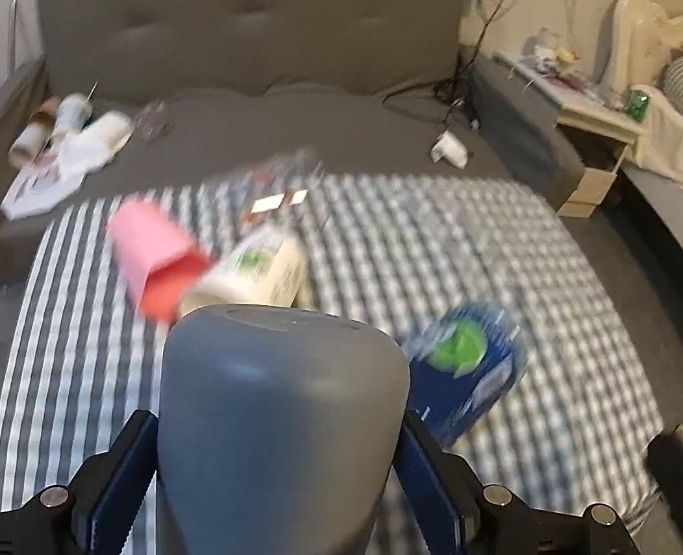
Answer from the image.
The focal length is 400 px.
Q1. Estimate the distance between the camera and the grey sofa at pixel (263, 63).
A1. approximately 94.5 cm

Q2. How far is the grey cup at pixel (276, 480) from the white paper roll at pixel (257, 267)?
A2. approximately 18.4 cm

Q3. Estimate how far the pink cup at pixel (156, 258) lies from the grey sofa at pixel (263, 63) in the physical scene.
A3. approximately 89.9 cm

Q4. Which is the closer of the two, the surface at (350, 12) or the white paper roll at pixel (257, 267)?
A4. the white paper roll at pixel (257, 267)

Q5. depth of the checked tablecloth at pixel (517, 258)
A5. approximately 39.0 cm

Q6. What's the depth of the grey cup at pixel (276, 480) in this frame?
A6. approximately 8.0 cm

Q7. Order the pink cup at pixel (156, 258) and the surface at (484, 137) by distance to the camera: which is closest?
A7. the pink cup at pixel (156, 258)

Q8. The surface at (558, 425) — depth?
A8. approximately 27.3 cm

